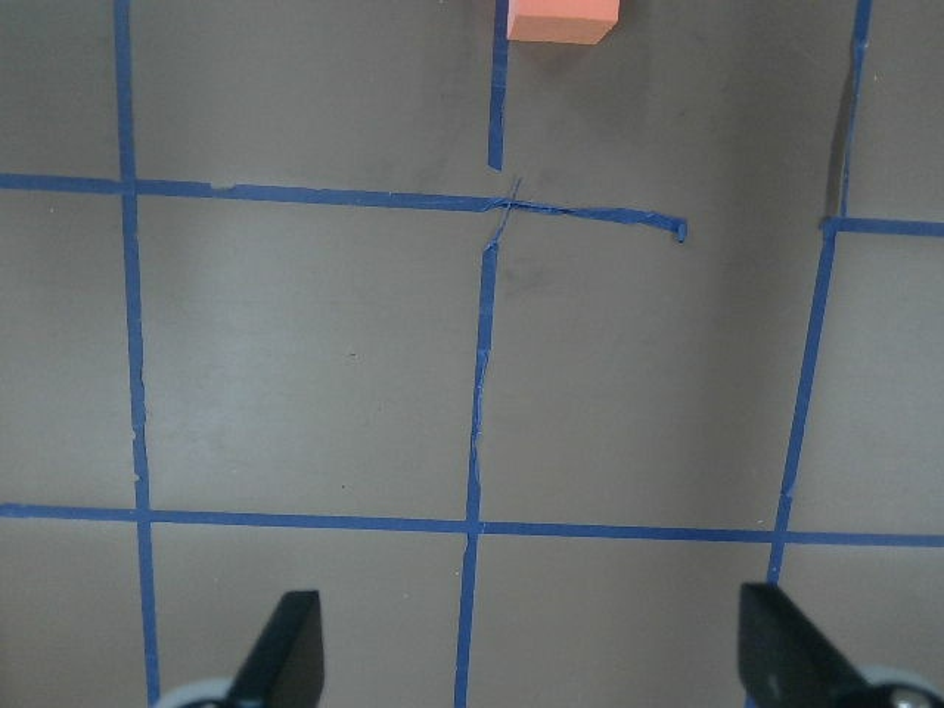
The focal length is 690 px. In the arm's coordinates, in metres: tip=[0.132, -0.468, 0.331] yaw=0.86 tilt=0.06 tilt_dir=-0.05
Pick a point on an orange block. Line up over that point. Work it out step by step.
Orange block: at (587, 22)
Spot straight below the gripper: (477, 365)
Error right in the image ~ 0.068 m
Error up in the image ~ 0.211 m
Image right, in the arm's axes = (cos(yaw), sin(yaw)) = (cos(0.86), sin(0.86)) = (0.652, 0.758)
Image up, in the arm's axes = (-sin(yaw), cos(yaw)) = (-0.758, 0.652)
Move = error right * image right + error up * image up = 0.068 * (0.652, 0.758) + 0.211 * (-0.758, 0.652) = (-0.116, 0.189) m
Target = tip + move = (0.132, -0.468) + (-0.116, 0.189) = (0.016, -0.279) m
Length of the move = sqrt((-0.116)**2 + 0.189**2) = 0.222 m
Lined up before the move (within 0.02 m)? 0.222 >= 0.02, so no
